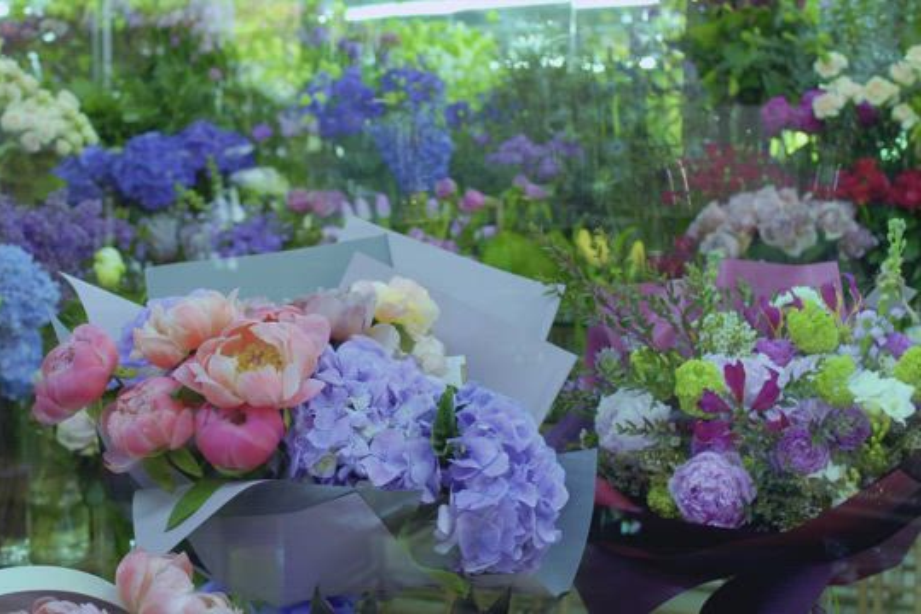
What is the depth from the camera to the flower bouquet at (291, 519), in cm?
84.9
